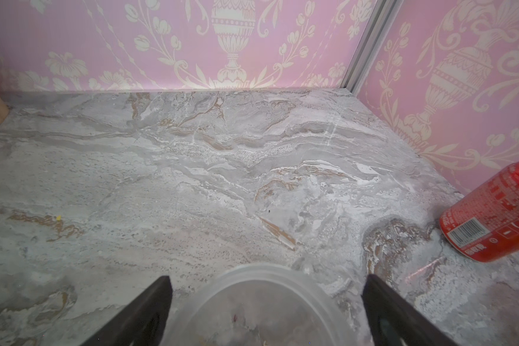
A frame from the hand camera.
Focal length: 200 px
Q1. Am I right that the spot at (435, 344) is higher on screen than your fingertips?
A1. no

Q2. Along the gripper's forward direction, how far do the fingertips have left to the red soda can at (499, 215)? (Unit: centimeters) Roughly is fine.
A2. 10

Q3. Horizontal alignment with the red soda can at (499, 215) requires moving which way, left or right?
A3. right

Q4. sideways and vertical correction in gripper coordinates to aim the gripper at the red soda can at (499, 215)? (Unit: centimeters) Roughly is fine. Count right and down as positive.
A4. (24, 4)

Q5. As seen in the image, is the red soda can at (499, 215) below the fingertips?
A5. no

